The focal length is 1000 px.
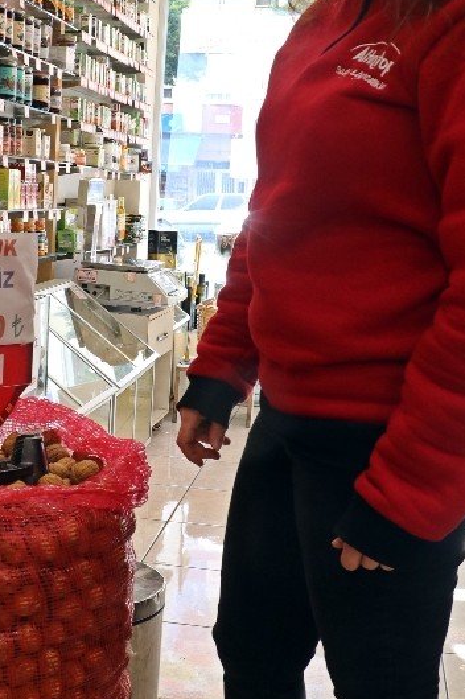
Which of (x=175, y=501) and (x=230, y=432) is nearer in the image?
(x=175, y=501)

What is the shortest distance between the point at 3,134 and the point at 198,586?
7.73ft

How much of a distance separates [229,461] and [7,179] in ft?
5.81

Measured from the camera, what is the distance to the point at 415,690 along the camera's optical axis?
4.58 ft

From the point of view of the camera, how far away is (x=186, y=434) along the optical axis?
169cm

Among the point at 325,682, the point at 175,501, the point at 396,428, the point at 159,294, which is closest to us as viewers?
the point at 396,428

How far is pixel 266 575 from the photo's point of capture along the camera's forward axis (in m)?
1.61

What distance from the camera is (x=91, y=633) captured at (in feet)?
4.42

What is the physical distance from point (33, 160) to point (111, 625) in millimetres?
4023

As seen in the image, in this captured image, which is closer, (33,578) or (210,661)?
(33,578)

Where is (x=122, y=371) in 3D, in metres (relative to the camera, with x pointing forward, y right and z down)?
(4.43, -0.49, 0.10)

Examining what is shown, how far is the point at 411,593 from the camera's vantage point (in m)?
1.34

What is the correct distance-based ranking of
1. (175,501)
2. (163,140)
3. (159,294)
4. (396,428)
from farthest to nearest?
(163,140)
(159,294)
(175,501)
(396,428)

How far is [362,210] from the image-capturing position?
1.29 metres

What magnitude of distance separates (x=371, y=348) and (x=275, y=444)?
0.30m

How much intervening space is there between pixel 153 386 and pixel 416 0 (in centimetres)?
428

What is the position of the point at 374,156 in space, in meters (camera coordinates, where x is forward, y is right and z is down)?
(1.25, 0.18, -0.24)

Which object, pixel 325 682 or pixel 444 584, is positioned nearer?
pixel 444 584

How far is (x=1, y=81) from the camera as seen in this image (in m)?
4.49

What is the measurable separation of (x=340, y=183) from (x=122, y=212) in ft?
20.4

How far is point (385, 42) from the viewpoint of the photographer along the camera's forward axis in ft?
4.14

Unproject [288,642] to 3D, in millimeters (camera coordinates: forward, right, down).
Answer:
(1660, 91, 483)

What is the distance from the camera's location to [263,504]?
158 centimetres
